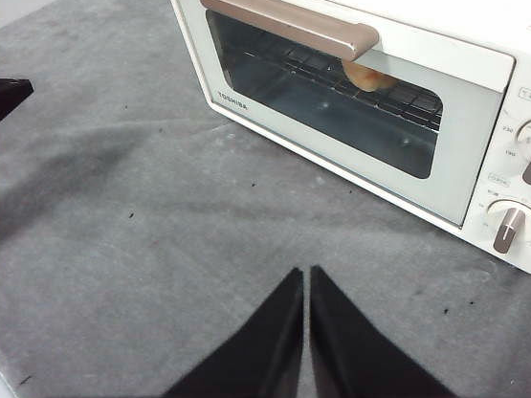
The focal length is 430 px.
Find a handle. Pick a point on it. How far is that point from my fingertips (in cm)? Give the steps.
Where the fingertips would meet: pixel (307, 281), depth ≈ 12.3 cm
Handle: pixel (342, 39), depth ≈ 25.5 cm
Forward = object depth - fingertip depth = 25.5 - 12.3 = 13.2 cm
Right of the fingertips ≈ 2.1 cm
Down from the fingertips ≈ -11.1 cm
Distance = √(forward² + right² + down²) = √(13.2² + 2.1² + (-11.1)²) = 17.4 cm
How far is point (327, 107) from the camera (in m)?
0.46
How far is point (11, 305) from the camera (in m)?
0.38
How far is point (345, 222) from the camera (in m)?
0.40
